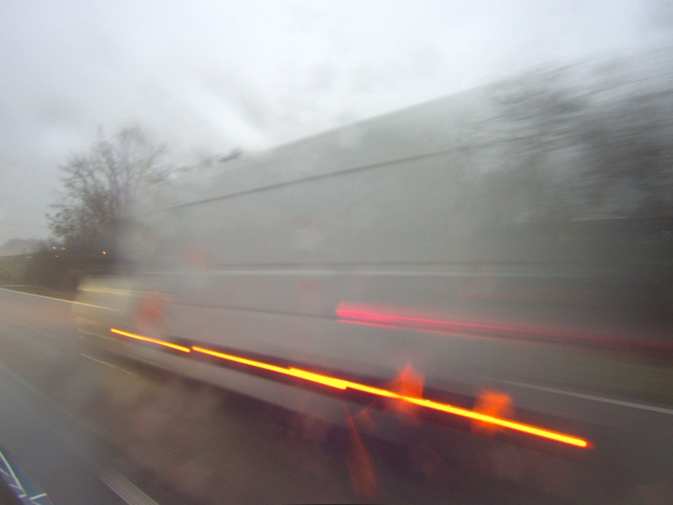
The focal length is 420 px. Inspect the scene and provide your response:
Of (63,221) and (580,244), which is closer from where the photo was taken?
(580,244)

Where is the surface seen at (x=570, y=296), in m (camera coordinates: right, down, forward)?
(1.07, 0.20, 1.92)

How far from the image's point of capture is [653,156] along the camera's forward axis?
69.4 inches

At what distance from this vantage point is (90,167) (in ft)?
120

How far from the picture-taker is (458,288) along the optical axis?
2.26 metres

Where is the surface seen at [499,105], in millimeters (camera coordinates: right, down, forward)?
(872, -760, 2233)

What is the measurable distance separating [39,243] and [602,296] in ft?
147

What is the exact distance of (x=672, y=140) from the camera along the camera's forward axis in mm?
1732

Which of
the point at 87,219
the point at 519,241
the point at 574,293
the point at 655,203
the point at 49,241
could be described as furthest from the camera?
the point at 49,241

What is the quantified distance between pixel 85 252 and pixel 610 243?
119ft

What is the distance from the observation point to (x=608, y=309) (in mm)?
1813

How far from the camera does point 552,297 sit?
196 centimetres

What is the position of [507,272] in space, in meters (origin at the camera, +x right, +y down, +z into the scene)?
(0.85, 0.10, 2.09)

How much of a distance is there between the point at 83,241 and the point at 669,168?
3591cm

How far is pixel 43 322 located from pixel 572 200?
1202 cm

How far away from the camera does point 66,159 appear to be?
34.8 meters

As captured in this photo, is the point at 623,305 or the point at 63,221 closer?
the point at 623,305

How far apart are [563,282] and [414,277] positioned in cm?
77

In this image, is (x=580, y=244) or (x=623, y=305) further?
(x=580, y=244)

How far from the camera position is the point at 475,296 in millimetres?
2199

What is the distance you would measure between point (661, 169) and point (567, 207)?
0.37 metres

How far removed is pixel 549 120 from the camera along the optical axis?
2051 mm

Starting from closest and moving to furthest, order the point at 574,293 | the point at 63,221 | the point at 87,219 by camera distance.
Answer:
the point at 574,293 → the point at 87,219 → the point at 63,221
